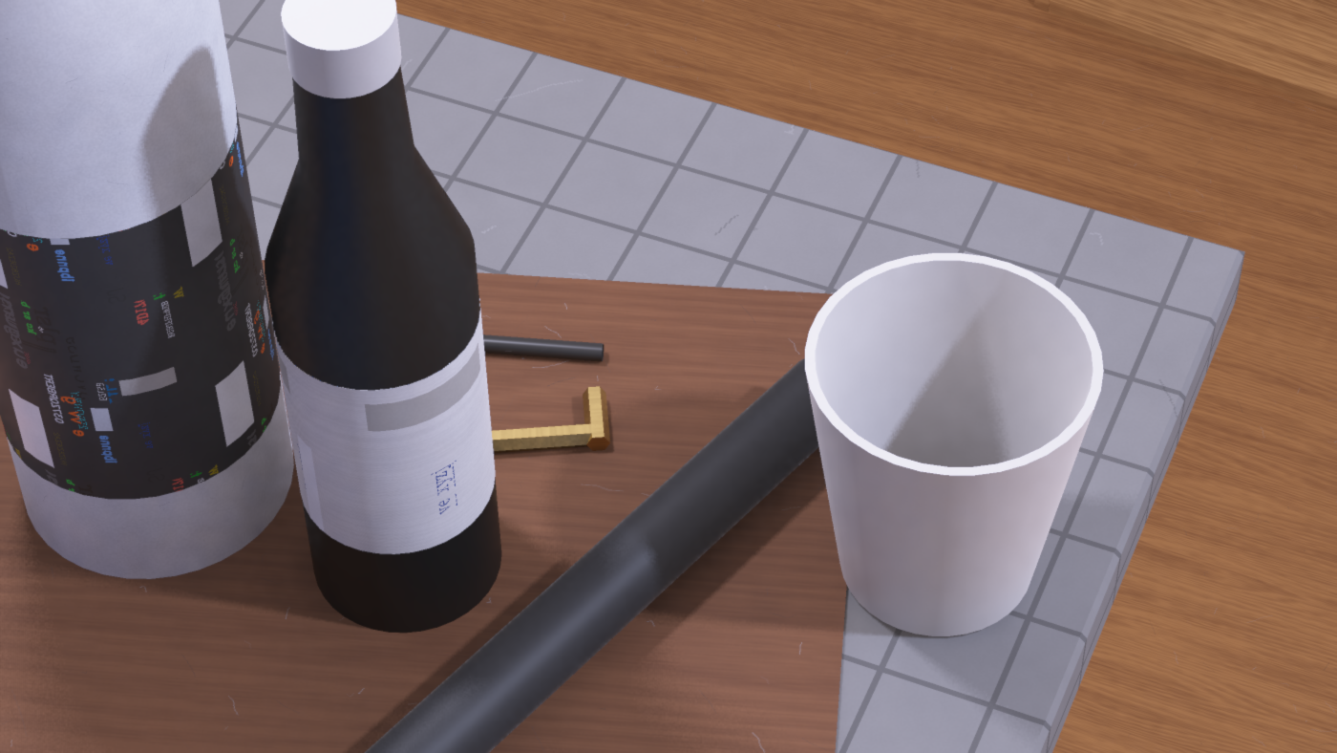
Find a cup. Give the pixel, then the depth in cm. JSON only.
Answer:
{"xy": [947, 402], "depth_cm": 95.2}

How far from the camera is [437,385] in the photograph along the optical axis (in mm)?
864

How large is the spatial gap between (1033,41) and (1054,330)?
150.5 cm

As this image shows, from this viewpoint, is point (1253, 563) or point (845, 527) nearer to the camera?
point (845, 527)

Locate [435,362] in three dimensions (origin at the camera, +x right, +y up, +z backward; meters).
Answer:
(-0.066, 0.004, -0.857)

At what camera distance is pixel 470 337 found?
2.845 ft

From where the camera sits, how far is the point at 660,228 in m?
1.059

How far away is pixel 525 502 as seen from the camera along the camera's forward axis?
976 mm

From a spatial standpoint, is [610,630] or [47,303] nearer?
[47,303]

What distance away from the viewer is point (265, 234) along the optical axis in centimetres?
105.9

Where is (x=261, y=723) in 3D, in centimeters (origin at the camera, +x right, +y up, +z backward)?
(-12.4, -10.6, -92.0)

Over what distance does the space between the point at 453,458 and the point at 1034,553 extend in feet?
0.592

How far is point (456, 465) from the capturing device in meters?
0.894

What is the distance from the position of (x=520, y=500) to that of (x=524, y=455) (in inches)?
0.74

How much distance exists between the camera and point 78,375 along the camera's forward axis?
0.885m

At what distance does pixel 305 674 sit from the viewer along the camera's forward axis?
3.059 ft

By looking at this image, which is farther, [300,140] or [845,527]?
[845,527]

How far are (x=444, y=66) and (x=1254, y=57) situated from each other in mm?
1355
